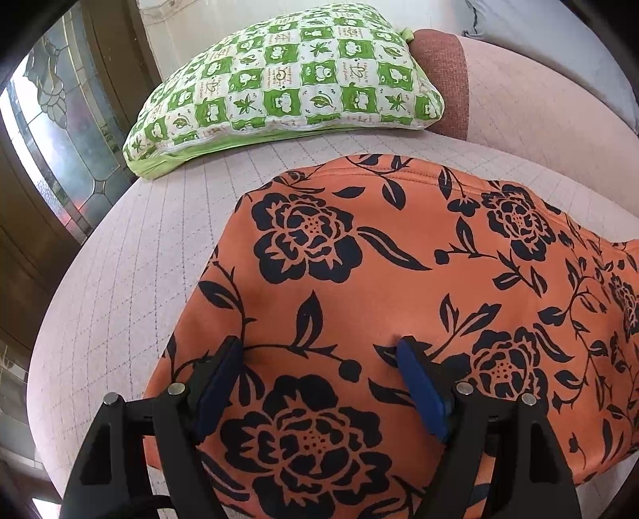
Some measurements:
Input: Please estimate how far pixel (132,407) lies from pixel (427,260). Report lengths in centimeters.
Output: 16.8
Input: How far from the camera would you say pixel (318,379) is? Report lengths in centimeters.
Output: 10.8
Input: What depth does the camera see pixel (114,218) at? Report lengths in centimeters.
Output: 30.9
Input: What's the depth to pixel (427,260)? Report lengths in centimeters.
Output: 14.0
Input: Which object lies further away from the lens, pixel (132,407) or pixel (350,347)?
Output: pixel (350,347)
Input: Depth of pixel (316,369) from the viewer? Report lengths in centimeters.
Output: 11.1
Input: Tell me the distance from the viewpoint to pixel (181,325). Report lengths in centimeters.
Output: 12.1
